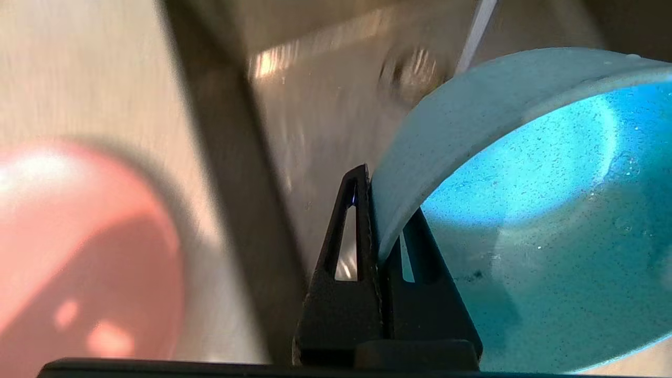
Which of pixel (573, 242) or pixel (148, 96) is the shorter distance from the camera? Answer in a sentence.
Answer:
Of pixel (573, 242) and pixel (148, 96), the one in front from the camera's view is pixel (573, 242).
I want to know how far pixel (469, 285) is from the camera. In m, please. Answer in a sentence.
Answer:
Pixel (469, 285) has a depth from the camera of 0.173 m.
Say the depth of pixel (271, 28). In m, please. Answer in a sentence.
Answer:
From the lens, pixel (271, 28) is about 0.443 m away.
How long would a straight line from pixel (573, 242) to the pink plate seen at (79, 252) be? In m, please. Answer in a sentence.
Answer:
A string stretched from pixel (573, 242) to the pink plate seen at (79, 252) would measure 0.311 m.
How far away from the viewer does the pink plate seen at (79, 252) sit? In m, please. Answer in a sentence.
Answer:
The picture puts the pink plate seen at (79, 252) at a depth of 0.242 m.
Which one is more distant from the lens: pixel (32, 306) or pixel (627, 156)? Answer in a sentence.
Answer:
Comparing how far pixel (32, 306) and pixel (627, 156) are from the camera, the farther is pixel (32, 306).
